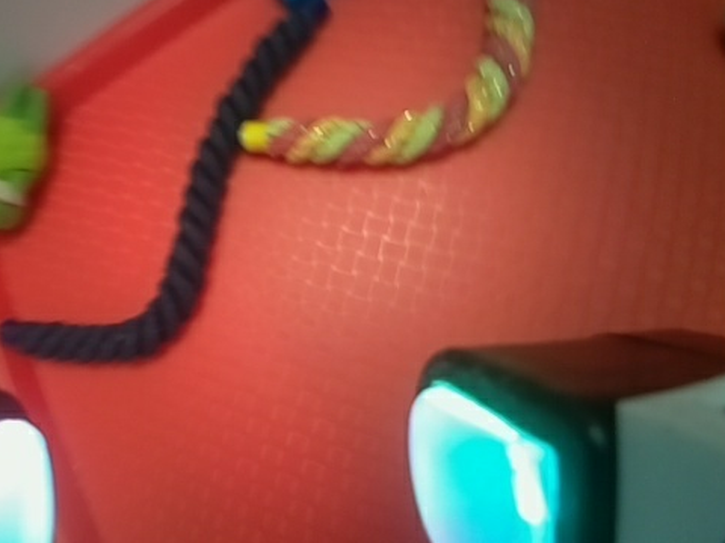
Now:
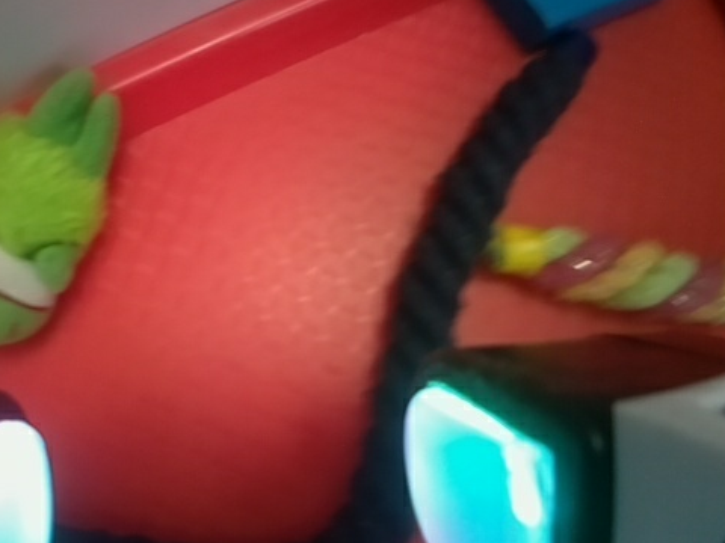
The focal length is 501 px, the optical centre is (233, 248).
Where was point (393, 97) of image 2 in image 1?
[209, 61]
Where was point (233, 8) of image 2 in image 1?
[109, 27]
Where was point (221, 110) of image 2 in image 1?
[113, 88]
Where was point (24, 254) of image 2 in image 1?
[1, 177]
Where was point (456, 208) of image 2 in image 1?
[222, 118]
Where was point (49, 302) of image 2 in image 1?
[21, 202]
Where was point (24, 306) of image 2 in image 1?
[3, 205]
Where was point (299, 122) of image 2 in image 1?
[155, 87]
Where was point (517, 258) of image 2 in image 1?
[251, 142]
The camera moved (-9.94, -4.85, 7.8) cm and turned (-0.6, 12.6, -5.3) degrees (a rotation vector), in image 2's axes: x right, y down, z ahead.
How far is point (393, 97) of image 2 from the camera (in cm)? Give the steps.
Match in image 1: (209, 61)
Lens distortion: small
With the camera's turn undone = (209, 61) rotated by (0.6, -12.6, 5.3) degrees = (114, 42)
Disparity in x = 114 - 393 = -279 px
Pixels from centre = 114 - 233 = -119 px
Depth = (focal length × move right - pixels from centre × move ahead) / disparity = (501 × (-9.94) - (-119) × 7.8) / (-279) = (-4979.94 - (-928.2)) / (-279) = -4051.74 / (-279) = 14.5 cm
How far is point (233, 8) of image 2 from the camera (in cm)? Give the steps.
Match in image 1: (109, 27)
Lens distortion: small
With the camera's turn undone = (109, 27) rotated by (0.6, -12.6, 5.3) degrees = (6, -14)
Disparity in x = 6 - 233 = -227 px
Pixels from centre = 6 - 233 = -227 px
Depth = (focal length × move right - pixels from centre × move ahead) / disparity = (501 × (-9.94) - (-227) × 7.8) / (-227) = (-4979.94 - (-1770.6)) / (-227) = -3209.34 / (-227) = 14.1 cm
